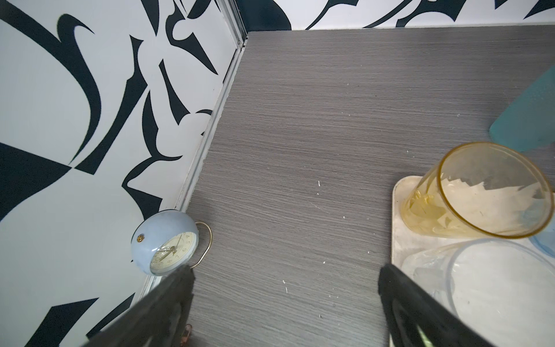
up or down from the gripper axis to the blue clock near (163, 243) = down
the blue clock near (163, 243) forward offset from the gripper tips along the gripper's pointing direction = 13 cm
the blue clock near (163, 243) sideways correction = left 16 cm
